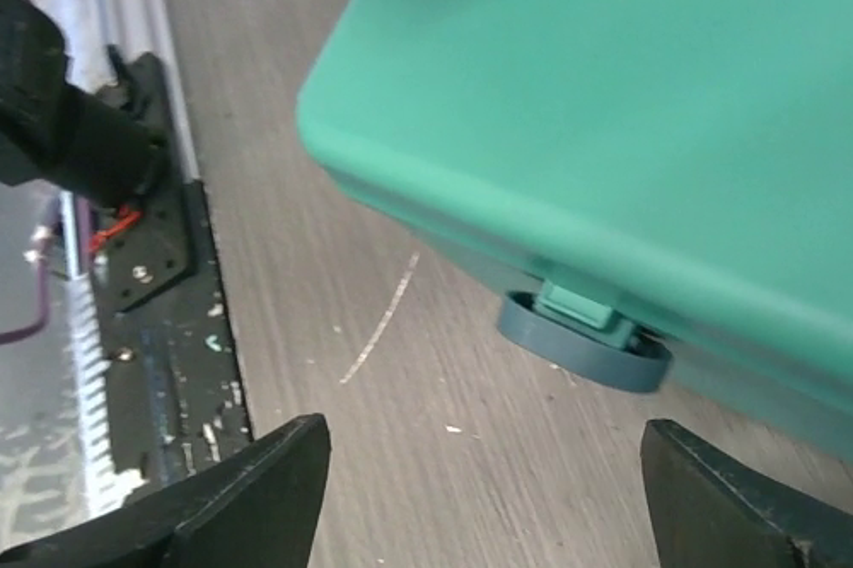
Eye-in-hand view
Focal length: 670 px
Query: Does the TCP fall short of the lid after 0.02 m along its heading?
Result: yes
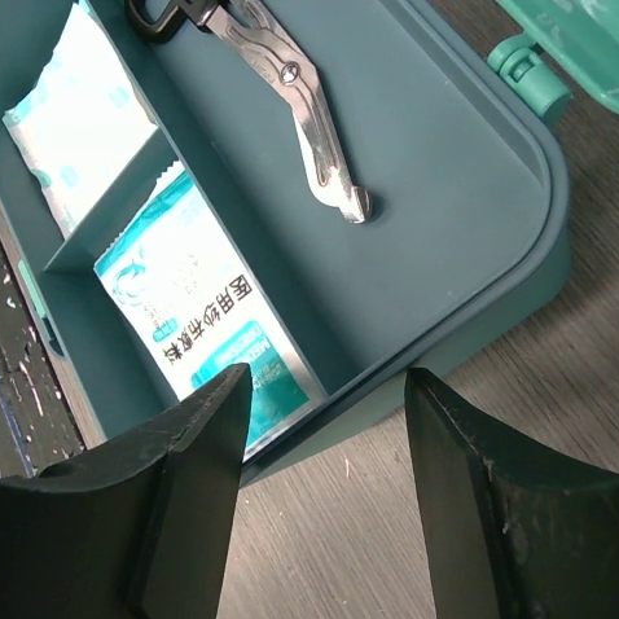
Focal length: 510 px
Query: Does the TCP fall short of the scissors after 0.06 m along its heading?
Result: yes
